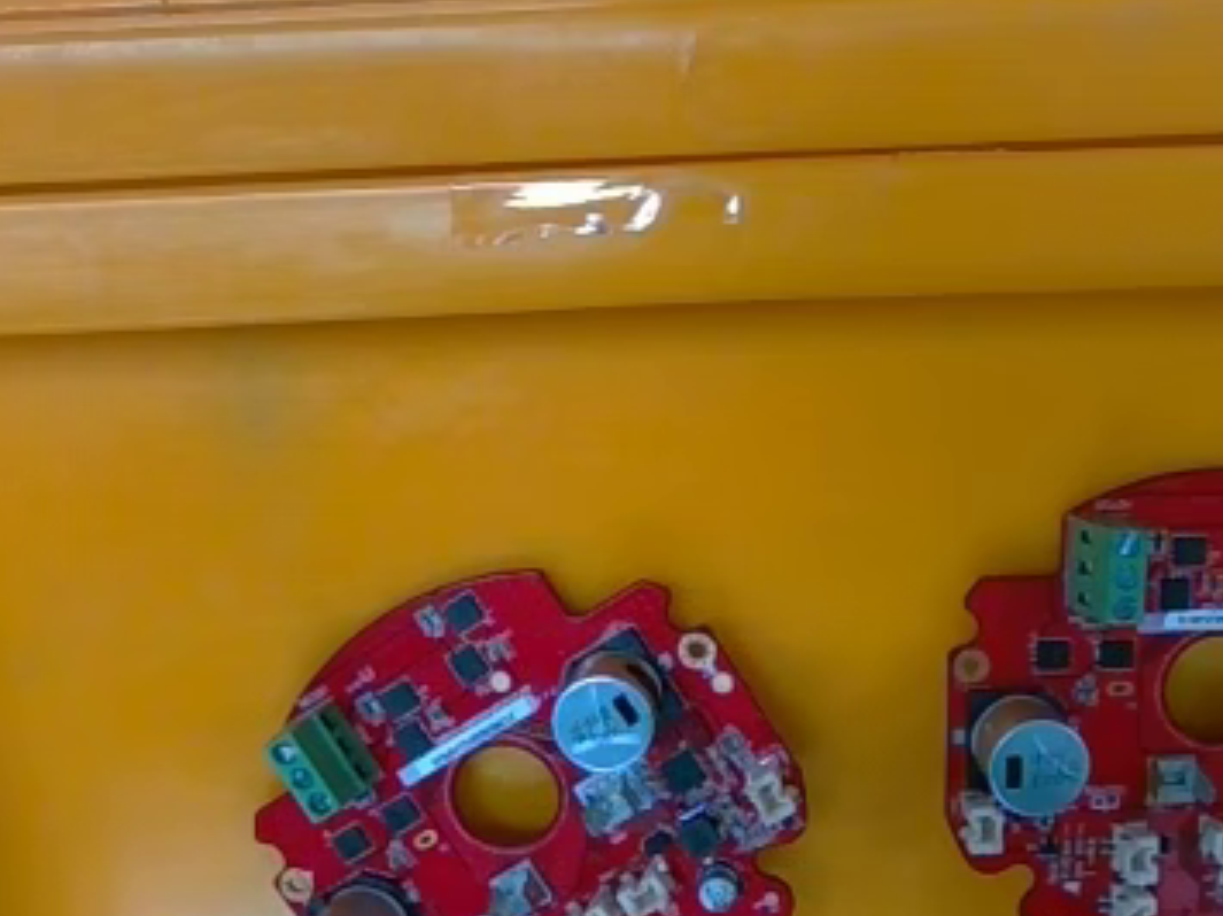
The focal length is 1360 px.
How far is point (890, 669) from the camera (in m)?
0.232
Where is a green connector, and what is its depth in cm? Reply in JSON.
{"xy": [322, 762], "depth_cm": 22.2}
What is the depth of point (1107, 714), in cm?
22.7
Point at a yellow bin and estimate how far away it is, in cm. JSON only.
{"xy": [956, 25], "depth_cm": 13.9}
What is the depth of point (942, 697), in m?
0.234
